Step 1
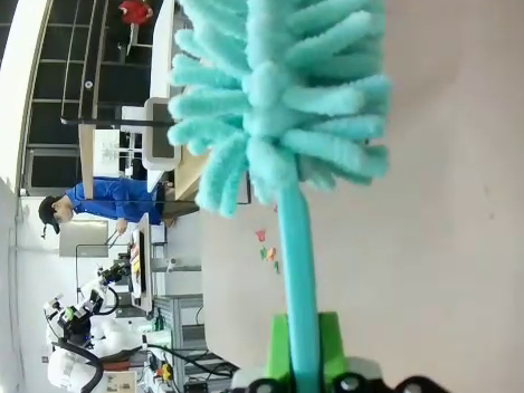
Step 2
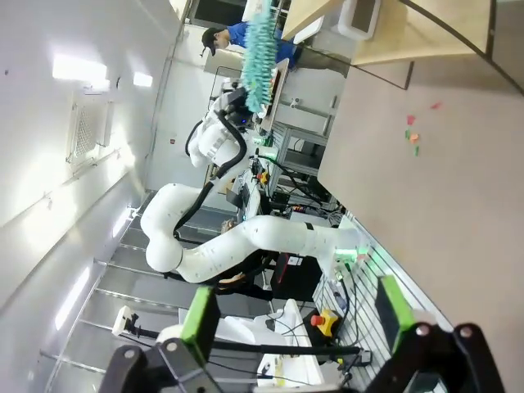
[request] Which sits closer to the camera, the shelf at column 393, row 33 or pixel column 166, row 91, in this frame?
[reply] the shelf at column 393, row 33
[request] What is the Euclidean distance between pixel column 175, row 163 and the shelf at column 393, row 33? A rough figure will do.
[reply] approx. 584 cm
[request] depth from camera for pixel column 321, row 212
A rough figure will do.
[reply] approx. 247 cm
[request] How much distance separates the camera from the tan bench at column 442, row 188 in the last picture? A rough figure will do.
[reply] approx. 49 cm
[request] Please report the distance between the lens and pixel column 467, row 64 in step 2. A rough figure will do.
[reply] approx. 43 cm
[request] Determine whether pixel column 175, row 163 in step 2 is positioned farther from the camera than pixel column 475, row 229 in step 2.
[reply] yes
